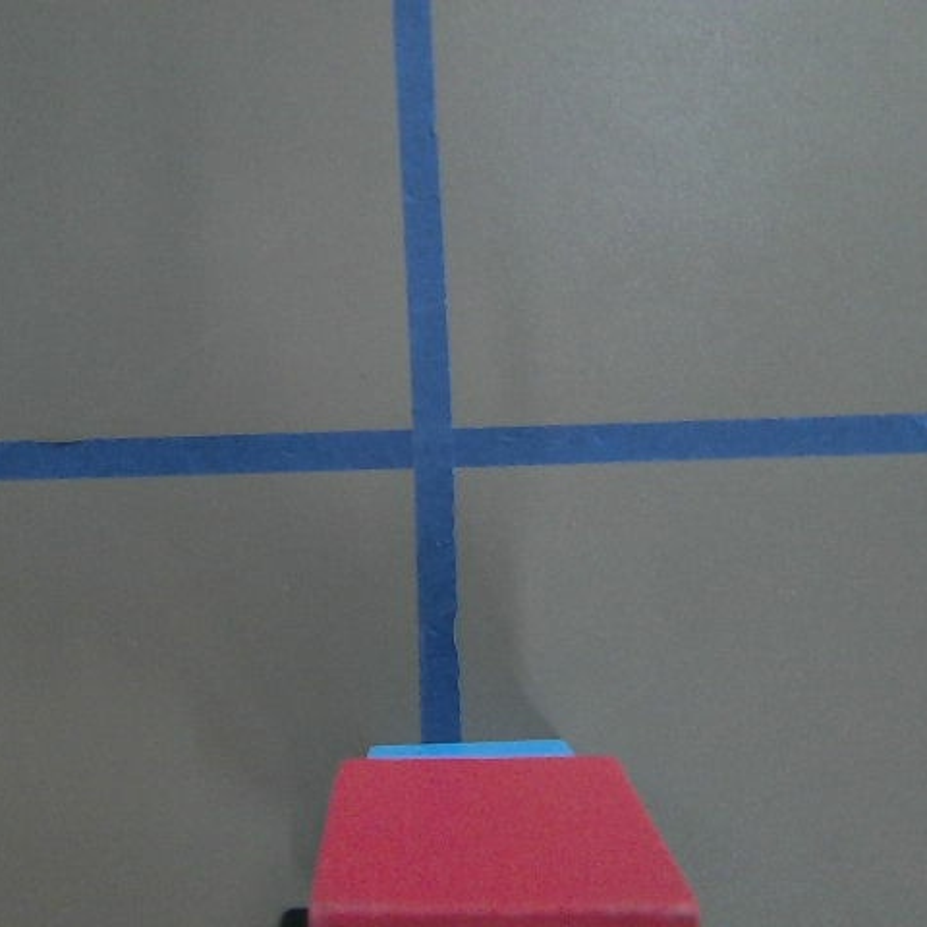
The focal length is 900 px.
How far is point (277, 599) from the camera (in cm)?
22.4
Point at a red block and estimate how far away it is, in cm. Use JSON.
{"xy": [533, 841], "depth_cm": 14.3}
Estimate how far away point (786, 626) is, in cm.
22.2
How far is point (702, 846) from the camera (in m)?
0.218
